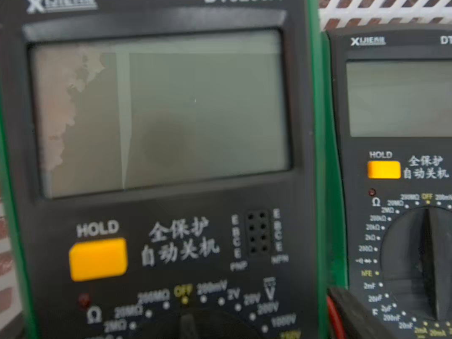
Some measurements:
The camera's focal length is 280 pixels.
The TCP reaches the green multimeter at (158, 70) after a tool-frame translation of one centimetre left, seven centimetres up and one centimetre forward.
